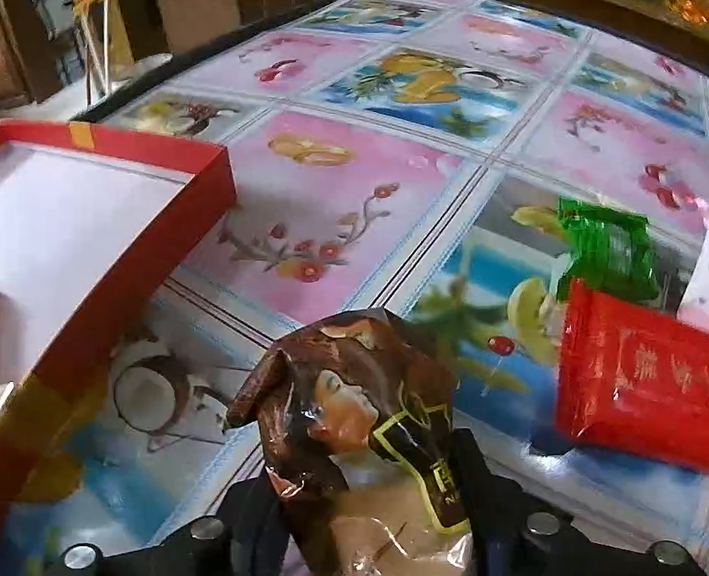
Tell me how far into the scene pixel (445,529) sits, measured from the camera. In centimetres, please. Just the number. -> 7.3
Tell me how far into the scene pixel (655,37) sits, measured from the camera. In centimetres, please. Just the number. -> 80.2
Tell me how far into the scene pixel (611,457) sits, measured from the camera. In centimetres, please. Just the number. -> 11.6
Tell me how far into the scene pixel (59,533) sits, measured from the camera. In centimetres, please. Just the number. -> 10.6
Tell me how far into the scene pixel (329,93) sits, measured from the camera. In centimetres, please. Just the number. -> 28.3
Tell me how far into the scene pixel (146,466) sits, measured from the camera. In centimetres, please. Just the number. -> 12.3
